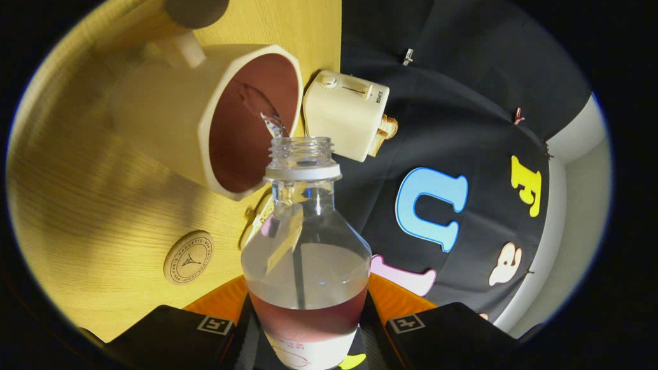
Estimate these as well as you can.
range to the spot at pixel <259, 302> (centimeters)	8.1
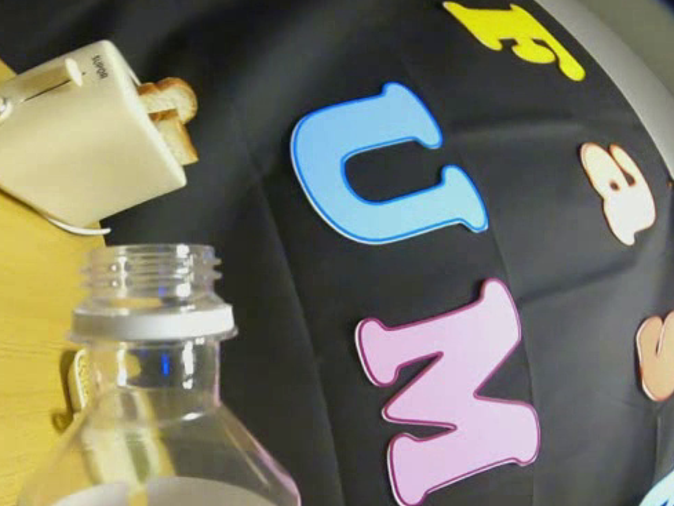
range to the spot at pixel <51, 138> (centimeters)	30.6
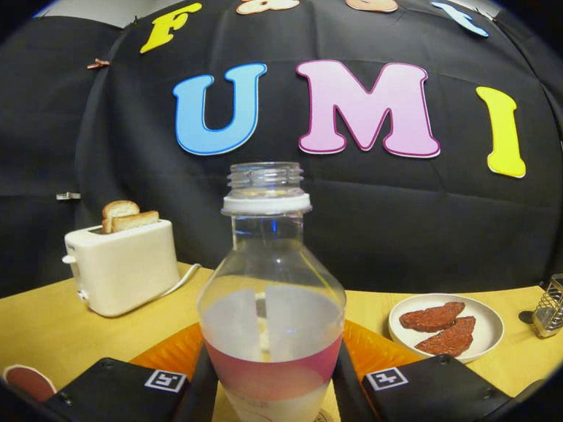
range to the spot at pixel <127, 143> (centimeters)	70.7
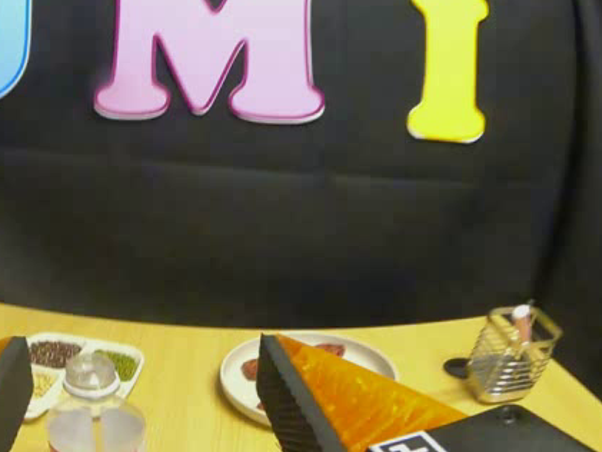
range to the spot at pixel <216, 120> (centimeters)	64.1
